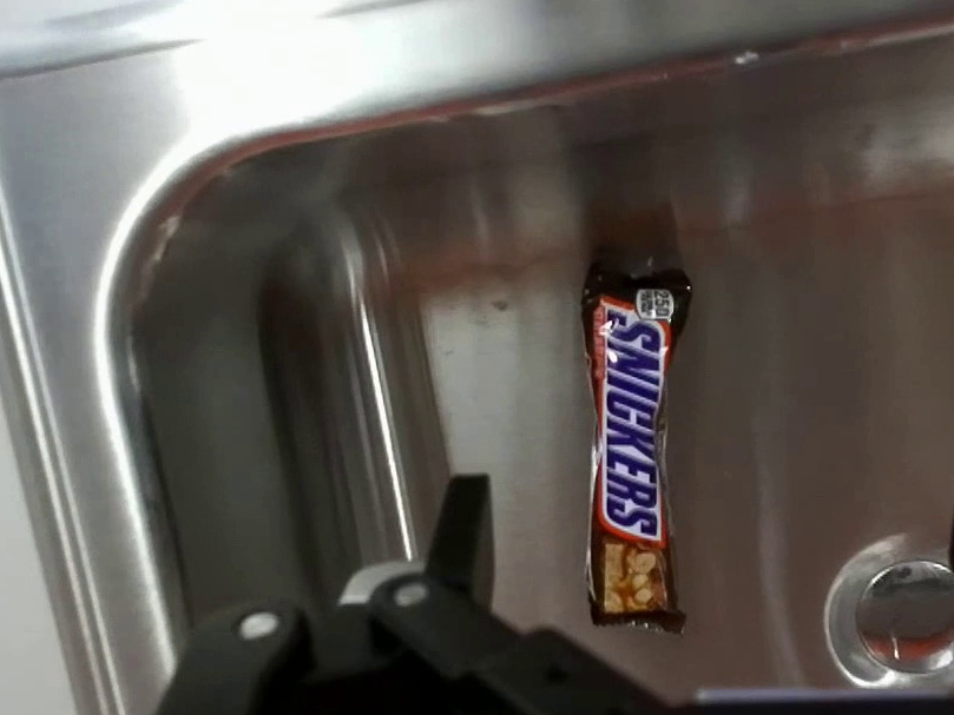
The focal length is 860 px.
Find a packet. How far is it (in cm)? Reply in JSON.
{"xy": [633, 429], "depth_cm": 29.9}
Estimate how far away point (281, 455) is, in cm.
26.7
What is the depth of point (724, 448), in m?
0.314
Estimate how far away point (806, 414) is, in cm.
31.0
